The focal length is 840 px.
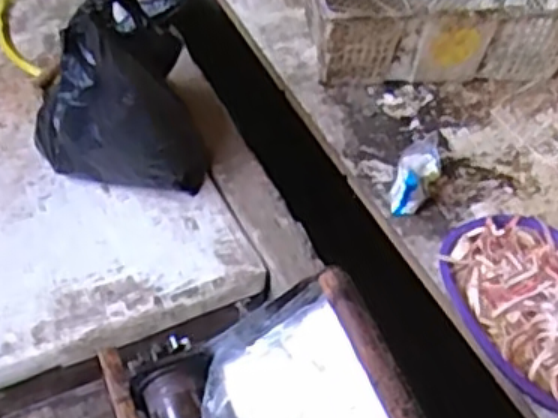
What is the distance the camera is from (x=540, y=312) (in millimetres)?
1020

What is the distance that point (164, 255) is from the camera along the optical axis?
45.88 inches

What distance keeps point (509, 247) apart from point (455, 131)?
1.040ft

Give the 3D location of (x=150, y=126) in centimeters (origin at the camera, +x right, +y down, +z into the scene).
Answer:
(-17.0, -11.0, 112.5)

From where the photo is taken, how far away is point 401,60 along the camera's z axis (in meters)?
1.390

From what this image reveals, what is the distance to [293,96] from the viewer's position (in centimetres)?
139.8

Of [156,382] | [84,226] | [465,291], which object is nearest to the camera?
[156,382]

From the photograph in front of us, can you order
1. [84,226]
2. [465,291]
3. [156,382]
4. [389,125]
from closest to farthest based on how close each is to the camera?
1. [156,382]
2. [465,291]
3. [84,226]
4. [389,125]

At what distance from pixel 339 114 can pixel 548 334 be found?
519mm

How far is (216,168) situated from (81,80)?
0.830 ft

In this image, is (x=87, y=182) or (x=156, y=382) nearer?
(x=156, y=382)

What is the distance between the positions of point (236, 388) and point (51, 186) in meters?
0.597

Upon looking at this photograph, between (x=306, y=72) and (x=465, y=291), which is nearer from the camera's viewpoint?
(x=465, y=291)

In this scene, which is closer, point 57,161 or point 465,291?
point 465,291

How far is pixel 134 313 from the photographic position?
1104 mm

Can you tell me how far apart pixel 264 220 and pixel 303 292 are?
488mm

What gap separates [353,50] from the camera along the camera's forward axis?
1.361 metres

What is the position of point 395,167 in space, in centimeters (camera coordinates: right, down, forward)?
(17.8, -6.4, 128.7)

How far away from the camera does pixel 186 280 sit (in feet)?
3.737

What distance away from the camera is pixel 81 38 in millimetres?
1084

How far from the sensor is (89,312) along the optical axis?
109.6 centimetres

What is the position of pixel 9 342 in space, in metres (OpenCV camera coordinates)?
(-0.327, 0.162, 1.043)

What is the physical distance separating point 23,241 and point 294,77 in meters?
0.527
